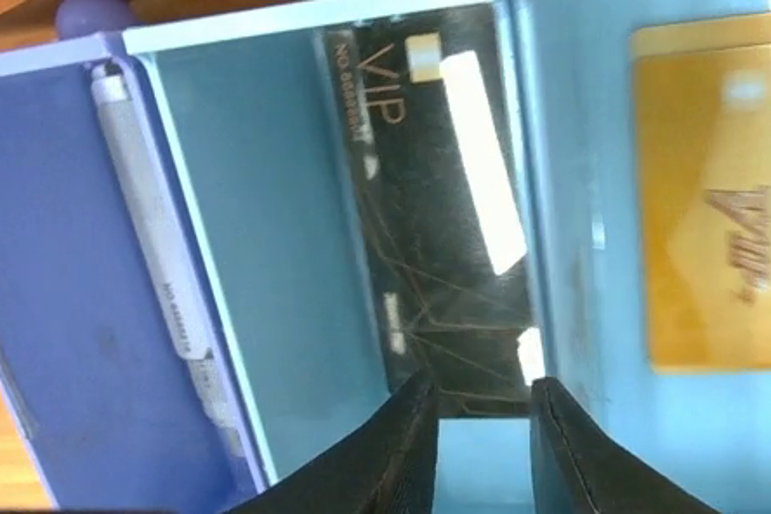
From which side should air be blown at the gold VIP card at pixel (747, 82) to move it away from the photo's middle, left or right?
left
If I crop the image to keep only what lies right of the gripper, will the gold VIP card at pixel (747, 82) still be in the crop?
yes
